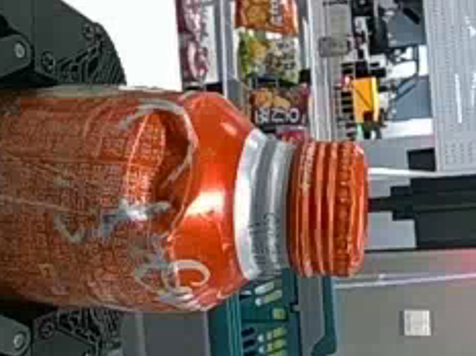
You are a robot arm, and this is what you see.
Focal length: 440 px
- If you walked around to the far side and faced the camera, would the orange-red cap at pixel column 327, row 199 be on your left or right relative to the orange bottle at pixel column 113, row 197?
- left
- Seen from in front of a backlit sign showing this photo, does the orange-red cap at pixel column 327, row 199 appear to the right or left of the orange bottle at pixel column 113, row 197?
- right
